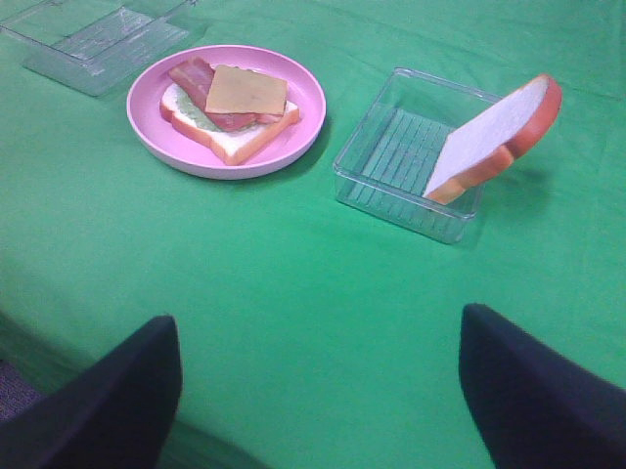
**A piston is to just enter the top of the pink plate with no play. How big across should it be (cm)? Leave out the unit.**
20

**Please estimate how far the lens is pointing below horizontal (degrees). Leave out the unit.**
51

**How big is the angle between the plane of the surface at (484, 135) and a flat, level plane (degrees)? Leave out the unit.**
62

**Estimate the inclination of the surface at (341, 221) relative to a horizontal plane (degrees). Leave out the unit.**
0

